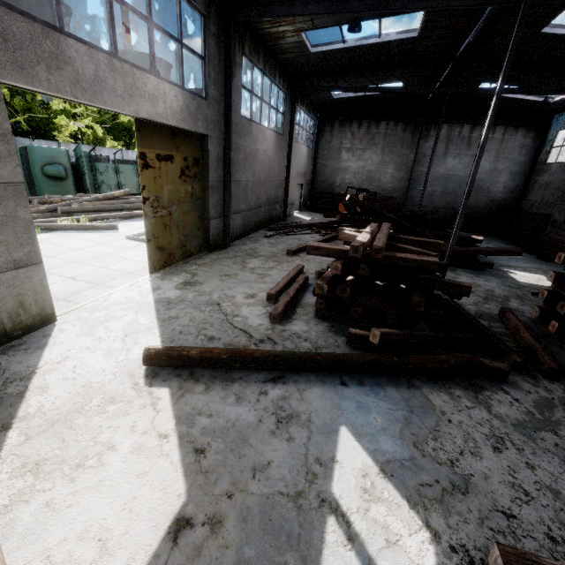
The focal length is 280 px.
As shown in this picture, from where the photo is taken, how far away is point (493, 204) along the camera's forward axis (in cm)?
2166

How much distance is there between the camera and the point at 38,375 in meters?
4.08

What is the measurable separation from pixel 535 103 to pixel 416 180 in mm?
7711

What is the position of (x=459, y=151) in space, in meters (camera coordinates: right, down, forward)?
(13.29, -9.84, 21.20)

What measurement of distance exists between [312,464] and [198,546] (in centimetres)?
131

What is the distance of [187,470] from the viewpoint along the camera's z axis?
300cm

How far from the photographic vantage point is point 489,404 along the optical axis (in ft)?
14.0

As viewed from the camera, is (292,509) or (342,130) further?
(342,130)

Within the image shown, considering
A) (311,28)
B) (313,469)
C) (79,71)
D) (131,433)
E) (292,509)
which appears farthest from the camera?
(311,28)

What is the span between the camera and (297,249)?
1112 cm

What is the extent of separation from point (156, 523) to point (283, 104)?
17.3 metres

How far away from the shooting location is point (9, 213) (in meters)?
4.38

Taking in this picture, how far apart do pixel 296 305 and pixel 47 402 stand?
480cm

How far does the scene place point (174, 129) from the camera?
25.6 feet

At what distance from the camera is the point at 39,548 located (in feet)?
7.58

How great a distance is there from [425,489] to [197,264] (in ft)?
26.1

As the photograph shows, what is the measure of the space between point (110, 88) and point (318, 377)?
6762mm

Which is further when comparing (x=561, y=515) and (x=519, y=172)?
(x=519, y=172)

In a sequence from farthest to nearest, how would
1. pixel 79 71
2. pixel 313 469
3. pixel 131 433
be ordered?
pixel 79 71 > pixel 131 433 > pixel 313 469

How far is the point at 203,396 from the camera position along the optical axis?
396cm

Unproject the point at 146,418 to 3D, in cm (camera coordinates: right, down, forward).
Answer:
(-171, 171, 354)

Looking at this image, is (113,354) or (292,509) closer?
(292,509)

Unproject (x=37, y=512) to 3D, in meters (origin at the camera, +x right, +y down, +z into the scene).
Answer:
(-2.20, 2.07, 2.54)
